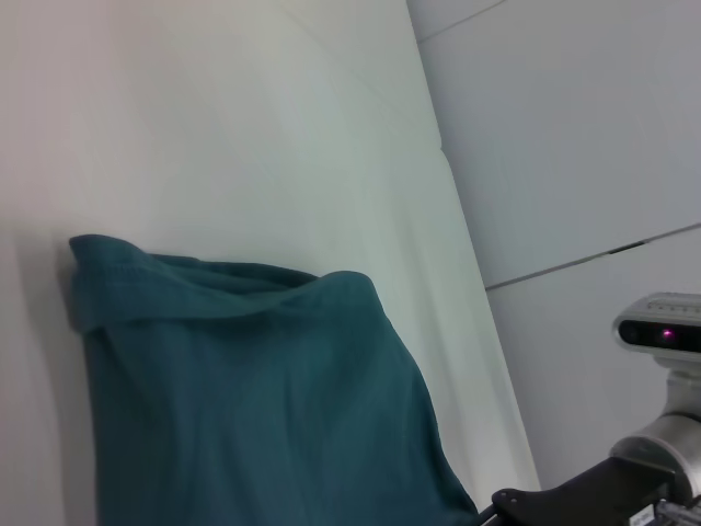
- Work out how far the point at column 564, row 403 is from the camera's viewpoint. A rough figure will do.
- 87 cm
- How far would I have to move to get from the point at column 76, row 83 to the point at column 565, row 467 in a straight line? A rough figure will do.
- 77 cm
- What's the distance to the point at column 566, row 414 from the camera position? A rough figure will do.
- 86 cm
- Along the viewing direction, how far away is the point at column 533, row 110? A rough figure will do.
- 91 cm
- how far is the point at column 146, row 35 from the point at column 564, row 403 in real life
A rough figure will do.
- 70 cm
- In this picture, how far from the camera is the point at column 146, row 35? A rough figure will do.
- 37 cm
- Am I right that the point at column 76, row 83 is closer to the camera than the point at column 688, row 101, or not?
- yes
